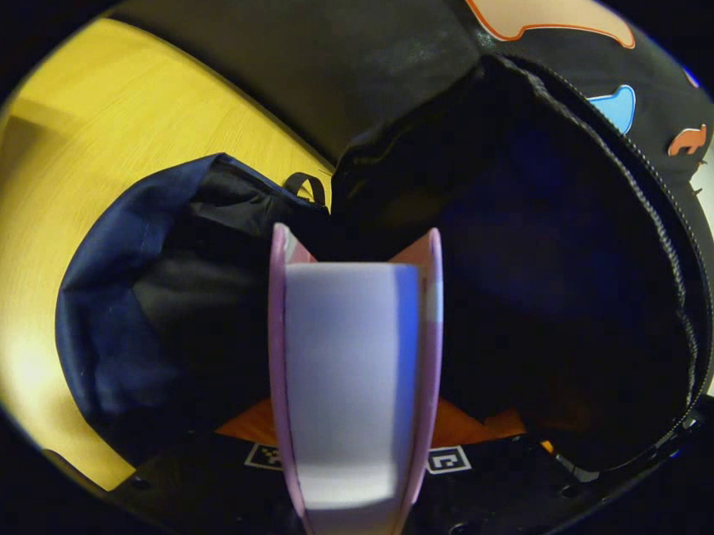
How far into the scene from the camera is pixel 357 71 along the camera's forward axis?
0.26 metres

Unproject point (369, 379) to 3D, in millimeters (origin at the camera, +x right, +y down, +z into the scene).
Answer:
(3, 29, 57)

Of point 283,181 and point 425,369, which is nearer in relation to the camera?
point 425,369

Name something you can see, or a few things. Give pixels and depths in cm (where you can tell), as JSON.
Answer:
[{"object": "book", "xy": [350, 379], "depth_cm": 5.7}, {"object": "smooth yellow wood-grain table", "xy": [95, 142]}, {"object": "coarse toothed zipper", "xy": [679, 209]}, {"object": "schoolbag", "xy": [155, 312]}]

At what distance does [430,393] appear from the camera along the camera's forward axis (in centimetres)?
5.6

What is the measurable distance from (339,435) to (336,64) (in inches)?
15.07

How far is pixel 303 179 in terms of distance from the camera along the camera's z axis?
36.2 centimetres

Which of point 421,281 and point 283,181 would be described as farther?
point 283,181

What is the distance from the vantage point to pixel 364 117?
0.34m

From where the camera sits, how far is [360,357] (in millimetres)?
57

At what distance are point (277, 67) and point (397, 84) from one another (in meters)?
0.16

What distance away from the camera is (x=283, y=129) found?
1.229 feet

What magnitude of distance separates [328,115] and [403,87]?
0.12 m

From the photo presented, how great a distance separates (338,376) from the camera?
5.7 cm

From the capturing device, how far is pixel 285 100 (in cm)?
32.0

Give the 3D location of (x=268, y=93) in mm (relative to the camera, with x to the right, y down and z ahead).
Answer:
(-130, -288, 305)

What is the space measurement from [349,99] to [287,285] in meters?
0.37
